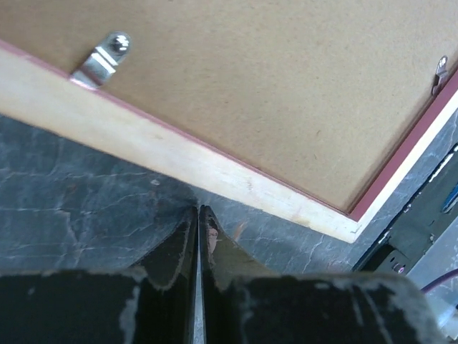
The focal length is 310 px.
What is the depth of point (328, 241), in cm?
23.4
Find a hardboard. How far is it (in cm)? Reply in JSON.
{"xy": [292, 80], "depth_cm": 12.9}
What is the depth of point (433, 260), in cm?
37.9
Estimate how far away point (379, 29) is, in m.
0.140
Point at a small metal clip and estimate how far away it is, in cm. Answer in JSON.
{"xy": [442, 75], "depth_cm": 17.9}
